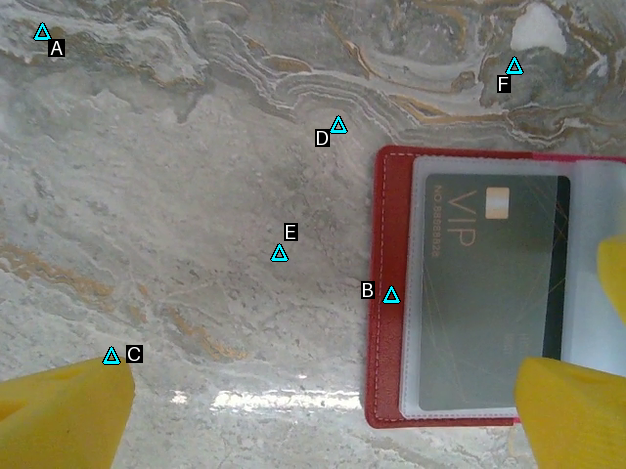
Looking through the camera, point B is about fourteen centimetres away.
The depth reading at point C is fourteen centimetres.
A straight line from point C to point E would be seven centimetres long.
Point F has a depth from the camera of fourteen centimetres.
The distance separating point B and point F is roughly ten centimetres.
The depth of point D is fourteen centimetres.
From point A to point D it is eleven centimetres.
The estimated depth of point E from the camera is fourteen centimetres.
